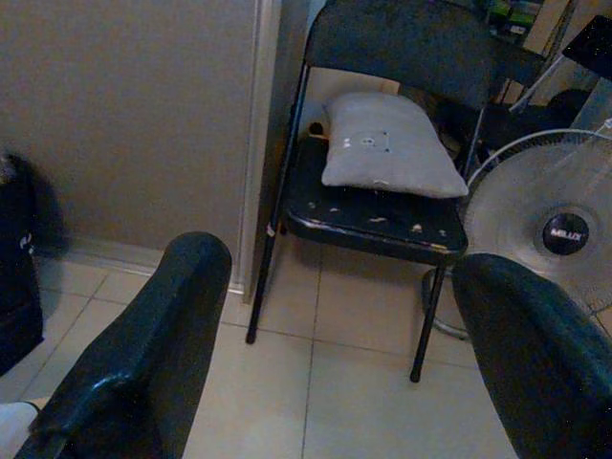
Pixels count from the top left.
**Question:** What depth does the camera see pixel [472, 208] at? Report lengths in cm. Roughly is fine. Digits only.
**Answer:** 94

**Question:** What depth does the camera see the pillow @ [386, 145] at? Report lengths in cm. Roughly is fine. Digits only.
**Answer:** 78

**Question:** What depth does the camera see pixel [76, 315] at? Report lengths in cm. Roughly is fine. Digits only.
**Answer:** 92

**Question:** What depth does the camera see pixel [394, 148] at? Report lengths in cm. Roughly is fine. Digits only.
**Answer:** 78

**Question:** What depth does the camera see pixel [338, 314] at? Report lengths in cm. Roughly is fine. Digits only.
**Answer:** 105

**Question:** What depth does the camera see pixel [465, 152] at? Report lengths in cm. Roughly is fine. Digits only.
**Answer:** 89

